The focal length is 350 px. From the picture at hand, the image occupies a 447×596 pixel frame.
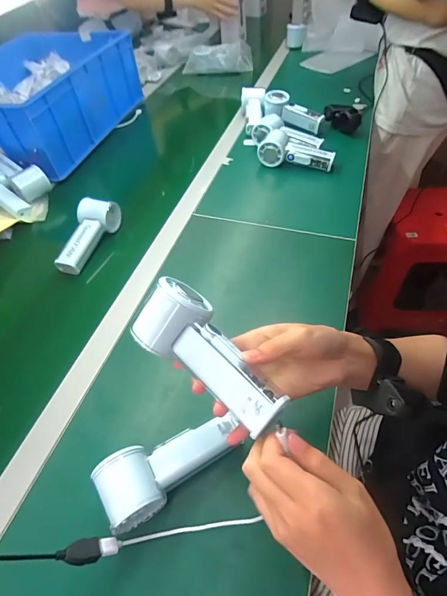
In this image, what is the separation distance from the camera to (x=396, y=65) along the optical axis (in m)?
0.787

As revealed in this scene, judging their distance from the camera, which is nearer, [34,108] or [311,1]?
[34,108]

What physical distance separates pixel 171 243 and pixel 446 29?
713mm

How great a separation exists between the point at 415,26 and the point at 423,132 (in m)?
0.228

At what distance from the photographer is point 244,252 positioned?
58.5cm

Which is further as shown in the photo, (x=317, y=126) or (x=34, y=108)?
(x=317, y=126)

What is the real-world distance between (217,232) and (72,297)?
45.2cm

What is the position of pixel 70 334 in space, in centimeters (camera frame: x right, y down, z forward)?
(-38.1, 9.0, 86.2)

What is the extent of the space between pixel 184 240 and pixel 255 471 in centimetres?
42.6

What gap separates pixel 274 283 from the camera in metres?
0.552

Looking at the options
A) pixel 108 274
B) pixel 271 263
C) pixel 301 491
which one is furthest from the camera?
pixel 108 274

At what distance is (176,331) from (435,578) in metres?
0.308

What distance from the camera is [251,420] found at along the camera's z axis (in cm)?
25.8

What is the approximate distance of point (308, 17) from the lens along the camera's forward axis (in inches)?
55.64

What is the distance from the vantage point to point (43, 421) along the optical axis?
1.445ft

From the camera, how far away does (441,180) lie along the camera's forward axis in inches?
48.62

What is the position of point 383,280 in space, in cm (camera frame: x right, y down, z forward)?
(52.8, -5.7, 113.6)

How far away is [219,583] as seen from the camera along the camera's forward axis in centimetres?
32.0

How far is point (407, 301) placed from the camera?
158.4 cm

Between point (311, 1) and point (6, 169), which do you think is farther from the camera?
point (311, 1)

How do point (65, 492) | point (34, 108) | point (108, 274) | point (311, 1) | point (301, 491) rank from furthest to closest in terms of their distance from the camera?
point (311, 1), point (108, 274), point (34, 108), point (65, 492), point (301, 491)

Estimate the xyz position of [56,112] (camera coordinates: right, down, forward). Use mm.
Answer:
(-357, -394, 736)

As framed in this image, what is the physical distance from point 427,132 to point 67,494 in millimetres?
1052
